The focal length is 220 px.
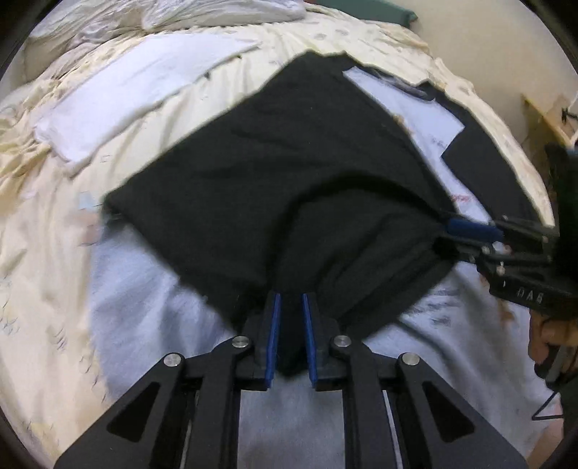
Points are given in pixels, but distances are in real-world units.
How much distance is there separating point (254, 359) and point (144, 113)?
291 millimetres

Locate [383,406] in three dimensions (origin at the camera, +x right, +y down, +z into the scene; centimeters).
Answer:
(2.6, 4.7, 4.5)

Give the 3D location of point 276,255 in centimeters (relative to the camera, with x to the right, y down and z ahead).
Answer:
(-0.9, 1.1, 15.4)

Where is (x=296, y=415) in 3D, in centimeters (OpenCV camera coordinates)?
(0.5, 11.8, 11.6)

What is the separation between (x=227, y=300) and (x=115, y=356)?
0.329 ft

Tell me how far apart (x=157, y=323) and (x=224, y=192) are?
11.0 cm

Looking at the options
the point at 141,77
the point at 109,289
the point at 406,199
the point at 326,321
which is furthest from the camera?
the point at 141,77

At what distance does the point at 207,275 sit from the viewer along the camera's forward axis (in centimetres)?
13.9

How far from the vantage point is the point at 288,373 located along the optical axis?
0.412ft

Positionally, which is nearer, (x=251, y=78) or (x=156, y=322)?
(x=156, y=322)

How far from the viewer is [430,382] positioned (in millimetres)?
51

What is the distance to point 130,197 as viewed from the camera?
0.151m

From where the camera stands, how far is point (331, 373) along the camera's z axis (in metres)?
0.065

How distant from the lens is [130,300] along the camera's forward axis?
12.4 cm

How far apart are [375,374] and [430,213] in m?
0.175

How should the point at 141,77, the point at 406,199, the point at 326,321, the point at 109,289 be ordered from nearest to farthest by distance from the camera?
1. the point at 326,321
2. the point at 109,289
3. the point at 406,199
4. the point at 141,77

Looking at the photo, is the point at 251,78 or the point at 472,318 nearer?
the point at 472,318

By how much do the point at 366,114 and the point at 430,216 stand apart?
5.48 inches

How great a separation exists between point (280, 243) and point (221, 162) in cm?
8.7

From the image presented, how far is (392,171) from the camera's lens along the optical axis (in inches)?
7.49

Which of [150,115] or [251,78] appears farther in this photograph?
[251,78]

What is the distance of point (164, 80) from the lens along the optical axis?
235mm

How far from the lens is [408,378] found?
5.5 cm
